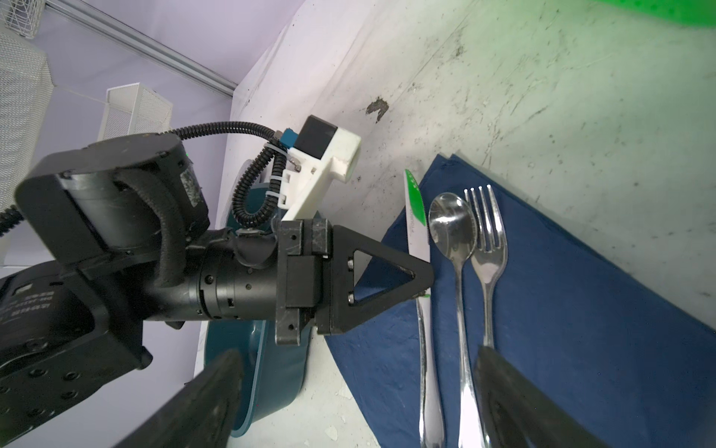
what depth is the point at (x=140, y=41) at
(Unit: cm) Maybe 57.5 cm.
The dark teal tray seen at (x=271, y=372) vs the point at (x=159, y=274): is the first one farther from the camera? yes
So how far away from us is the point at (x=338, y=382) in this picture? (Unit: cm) Roughly 24.7 cm from the viewpoint.
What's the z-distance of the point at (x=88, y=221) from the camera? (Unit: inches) The depth is 4.9 in.
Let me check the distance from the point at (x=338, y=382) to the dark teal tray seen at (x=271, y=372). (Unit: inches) roughly 2.6 in
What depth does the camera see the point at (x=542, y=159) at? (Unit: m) 0.156 m from the camera.
